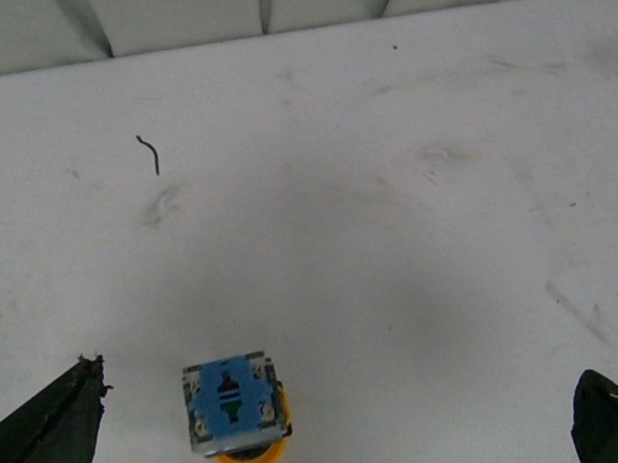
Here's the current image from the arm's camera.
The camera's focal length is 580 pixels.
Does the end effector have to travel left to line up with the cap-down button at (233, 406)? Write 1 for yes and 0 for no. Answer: 1
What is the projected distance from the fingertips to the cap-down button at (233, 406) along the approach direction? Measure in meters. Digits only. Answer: 0.076
